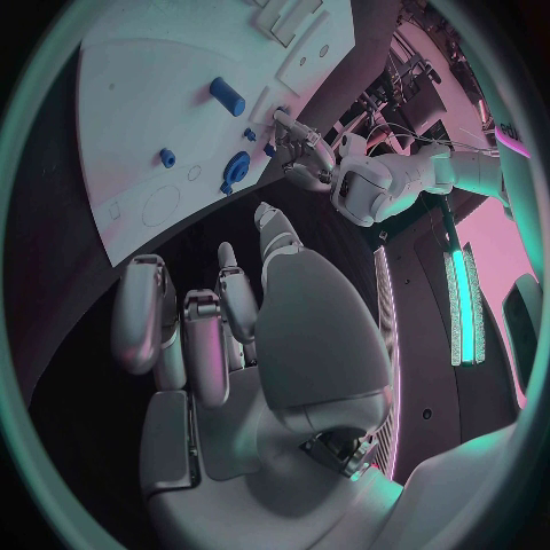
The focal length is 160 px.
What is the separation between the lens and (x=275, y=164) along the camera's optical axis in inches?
16.99

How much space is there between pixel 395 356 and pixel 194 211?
177.7cm

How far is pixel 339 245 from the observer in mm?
1520

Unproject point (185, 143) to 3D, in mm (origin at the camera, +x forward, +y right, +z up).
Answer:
(129, -92, 113)

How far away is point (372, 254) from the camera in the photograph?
94.45 inches

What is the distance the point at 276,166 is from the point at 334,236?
1.219 m

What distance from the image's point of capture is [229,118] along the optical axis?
6.40 inches

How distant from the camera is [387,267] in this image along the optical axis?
6.400 feet

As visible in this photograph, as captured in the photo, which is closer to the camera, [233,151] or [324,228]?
[233,151]

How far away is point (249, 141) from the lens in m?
0.239

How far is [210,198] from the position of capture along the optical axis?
285 millimetres

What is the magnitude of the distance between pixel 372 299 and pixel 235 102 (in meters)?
2.137

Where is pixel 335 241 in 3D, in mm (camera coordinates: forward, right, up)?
(1480, 653, 271)

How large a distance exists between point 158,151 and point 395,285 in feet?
7.628

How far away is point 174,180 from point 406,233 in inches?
119.87

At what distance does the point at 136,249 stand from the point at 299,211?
3.869 ft

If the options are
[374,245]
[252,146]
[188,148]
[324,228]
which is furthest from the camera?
[374,245]

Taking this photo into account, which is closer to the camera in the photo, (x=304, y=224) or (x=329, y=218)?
(x=304, y=224)

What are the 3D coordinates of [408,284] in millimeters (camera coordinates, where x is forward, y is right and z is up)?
(1463, 1701, -101)

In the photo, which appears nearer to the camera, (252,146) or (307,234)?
(252,146)

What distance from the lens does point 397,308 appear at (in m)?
1.437

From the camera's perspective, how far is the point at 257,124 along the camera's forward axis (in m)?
0.215

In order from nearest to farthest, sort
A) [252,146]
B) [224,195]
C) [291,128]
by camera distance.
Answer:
[291,128]
[252,146]
[224,195]
